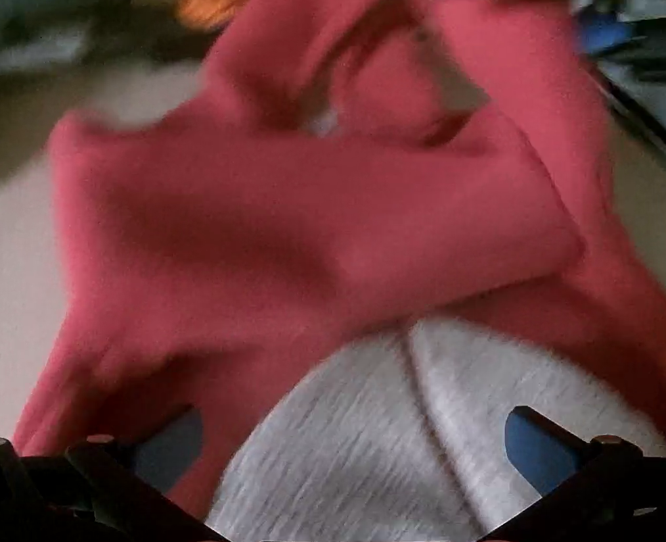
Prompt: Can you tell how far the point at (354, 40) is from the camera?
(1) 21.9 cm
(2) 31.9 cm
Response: 2

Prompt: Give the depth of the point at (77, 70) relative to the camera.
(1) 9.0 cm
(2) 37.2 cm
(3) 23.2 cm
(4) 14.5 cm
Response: 2

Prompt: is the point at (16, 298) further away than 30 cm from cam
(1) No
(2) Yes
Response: 1

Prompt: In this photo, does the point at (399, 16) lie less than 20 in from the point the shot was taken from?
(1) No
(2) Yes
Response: 2

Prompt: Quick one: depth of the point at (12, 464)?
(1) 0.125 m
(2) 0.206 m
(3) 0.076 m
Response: 3

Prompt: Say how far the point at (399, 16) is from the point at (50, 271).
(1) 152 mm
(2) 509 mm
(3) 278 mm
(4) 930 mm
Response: 3

